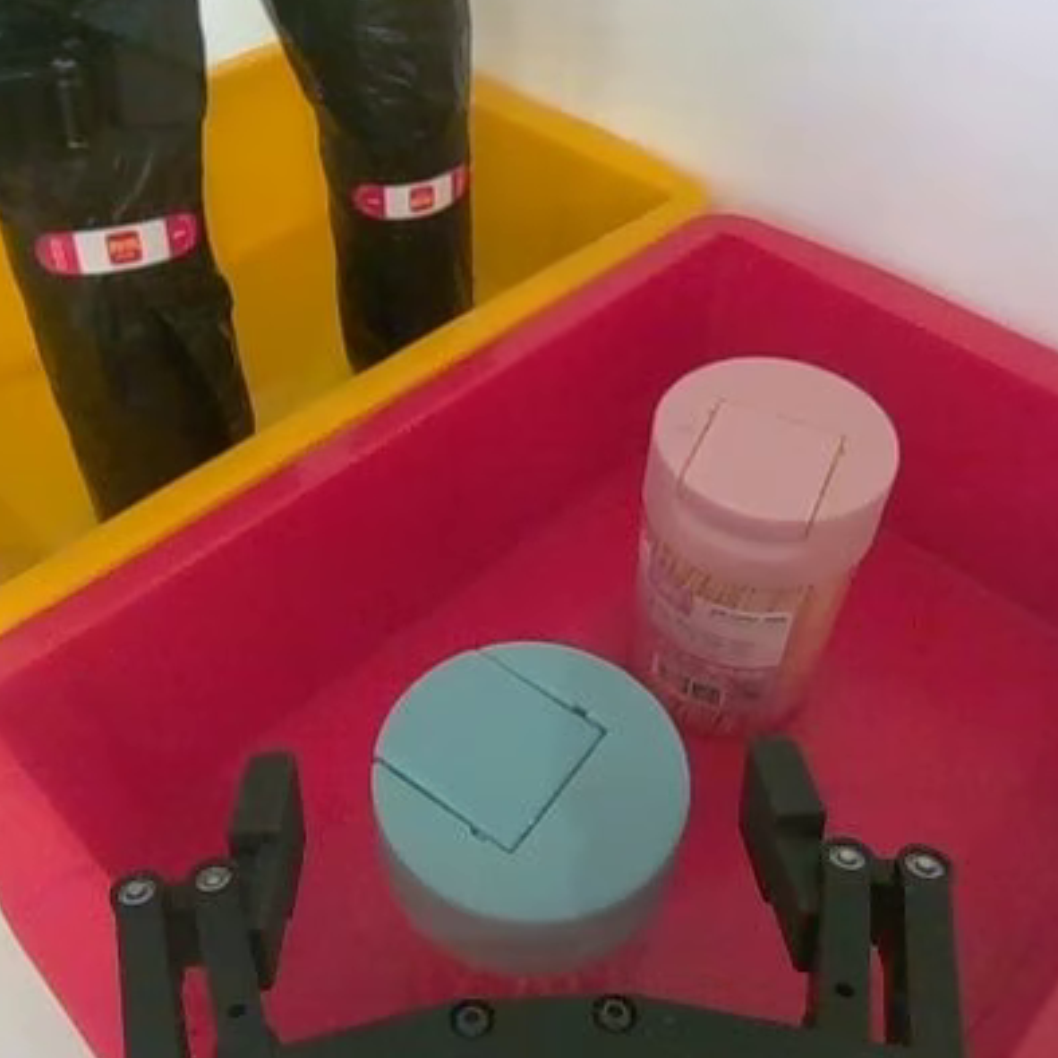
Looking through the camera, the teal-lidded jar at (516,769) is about 6.3in away.
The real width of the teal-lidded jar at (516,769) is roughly 1.9in.
